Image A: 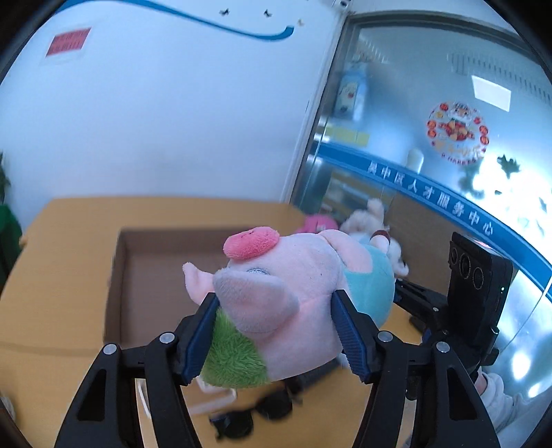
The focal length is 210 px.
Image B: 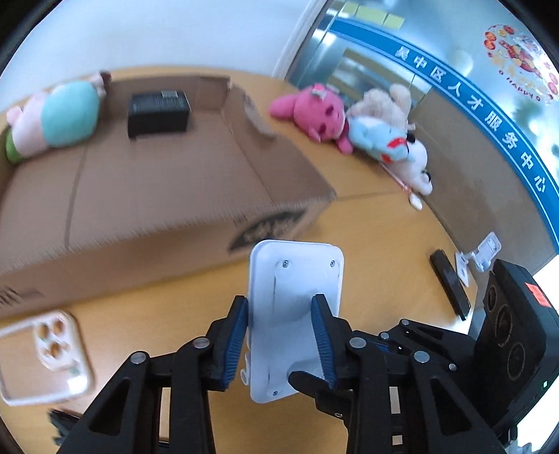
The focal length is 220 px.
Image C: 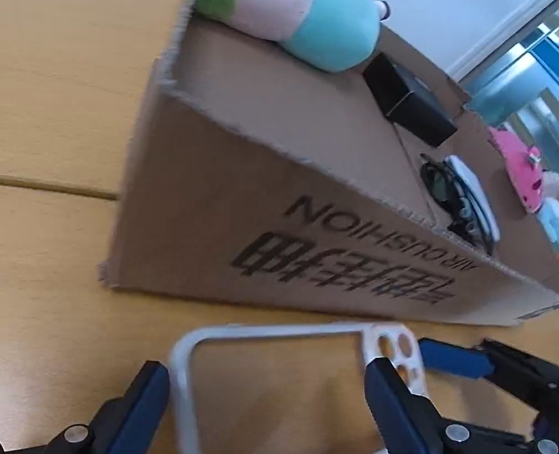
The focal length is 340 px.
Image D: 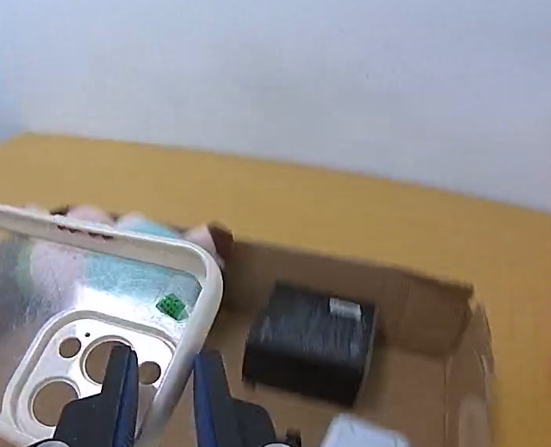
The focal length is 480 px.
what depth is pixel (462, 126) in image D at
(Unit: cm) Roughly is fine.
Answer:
roughly 88 cm
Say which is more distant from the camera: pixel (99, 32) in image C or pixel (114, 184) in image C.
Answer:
pixel (99, 32) in image C
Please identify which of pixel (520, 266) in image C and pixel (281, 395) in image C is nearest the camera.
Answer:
pixel (281, 395) in image C
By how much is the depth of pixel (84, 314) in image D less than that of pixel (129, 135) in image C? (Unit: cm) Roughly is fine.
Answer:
3 cm
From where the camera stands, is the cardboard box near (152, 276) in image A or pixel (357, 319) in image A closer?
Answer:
pixel (357, 319) in image A
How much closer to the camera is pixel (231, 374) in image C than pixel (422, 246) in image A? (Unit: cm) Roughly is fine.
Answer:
65 cm
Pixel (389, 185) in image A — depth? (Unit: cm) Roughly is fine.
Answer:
roughly 90 cm
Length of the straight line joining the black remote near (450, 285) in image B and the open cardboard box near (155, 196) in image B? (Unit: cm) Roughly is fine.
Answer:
roughly 56 cm
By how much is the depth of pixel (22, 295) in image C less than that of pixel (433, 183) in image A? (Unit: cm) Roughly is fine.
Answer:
61 cm
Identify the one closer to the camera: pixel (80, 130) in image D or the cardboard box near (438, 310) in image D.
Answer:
the cardboard box near (438, 310) in image D
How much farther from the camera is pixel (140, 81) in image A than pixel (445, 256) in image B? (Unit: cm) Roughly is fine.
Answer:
12 cm
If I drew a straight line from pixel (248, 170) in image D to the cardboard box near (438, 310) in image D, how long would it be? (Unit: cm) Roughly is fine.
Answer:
roughly 53 cm
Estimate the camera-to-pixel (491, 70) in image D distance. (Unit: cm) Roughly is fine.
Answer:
roughly 83 cm
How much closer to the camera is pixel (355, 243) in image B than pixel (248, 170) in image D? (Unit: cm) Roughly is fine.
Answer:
56 cm
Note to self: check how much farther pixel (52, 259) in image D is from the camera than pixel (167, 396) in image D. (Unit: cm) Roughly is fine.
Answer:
roughly 3 cm
